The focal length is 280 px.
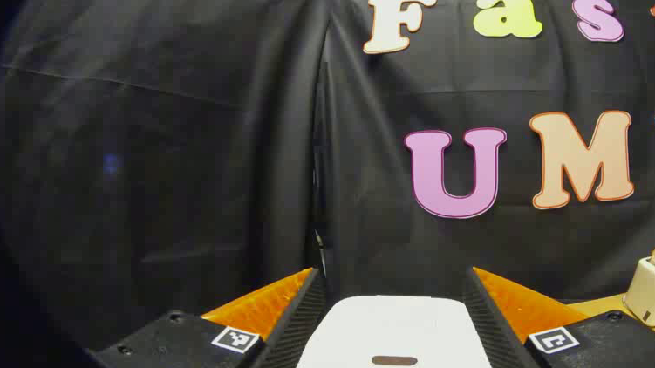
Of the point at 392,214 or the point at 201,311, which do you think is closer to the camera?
the point at 201,311

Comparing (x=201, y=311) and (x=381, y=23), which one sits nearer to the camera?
(x=201, y=311)

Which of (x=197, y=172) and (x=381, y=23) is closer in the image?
(x=197, y=172)

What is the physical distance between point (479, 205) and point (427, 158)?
0.237 metres

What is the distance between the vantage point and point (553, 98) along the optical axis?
1.950 ft

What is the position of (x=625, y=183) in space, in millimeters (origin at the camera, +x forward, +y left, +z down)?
(478, -876, 44)

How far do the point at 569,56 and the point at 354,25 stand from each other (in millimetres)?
832

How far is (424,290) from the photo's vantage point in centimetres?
85.8

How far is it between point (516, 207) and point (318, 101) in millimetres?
764

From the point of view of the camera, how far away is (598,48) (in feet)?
1.547

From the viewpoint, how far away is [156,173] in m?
0.502

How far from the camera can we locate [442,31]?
0.778m

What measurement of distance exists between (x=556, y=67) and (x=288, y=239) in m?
1.037

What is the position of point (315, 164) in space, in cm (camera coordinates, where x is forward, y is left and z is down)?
(93.0, 4.1, -7.3)

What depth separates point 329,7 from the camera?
971mm

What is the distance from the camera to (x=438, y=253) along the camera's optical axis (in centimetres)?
82.8

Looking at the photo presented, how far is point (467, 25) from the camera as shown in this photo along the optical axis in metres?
0.724

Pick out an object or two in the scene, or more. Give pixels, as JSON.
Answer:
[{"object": "rice cooker", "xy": [394, 364]}]
